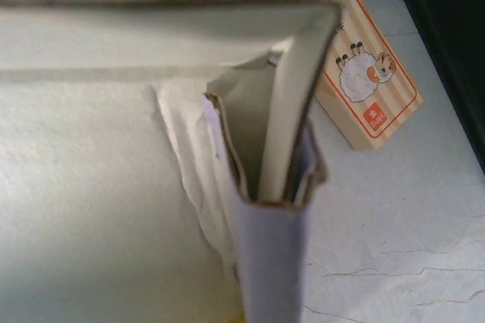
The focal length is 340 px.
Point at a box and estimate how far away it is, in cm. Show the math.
Pixel: (366, 91)
Edges: (319, 100), (393, 52)
Span in pixels = sqrt((393 - 319)^2 + (100 - 52)^2) = 88 px
Physical span: about 3.1 cm
Distance = focal length * physical span / span in pixels = 340 * 3.1 / 88 = 12.0 cm
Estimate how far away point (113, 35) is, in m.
0.095
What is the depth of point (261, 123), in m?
0.112
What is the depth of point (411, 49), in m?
0.141
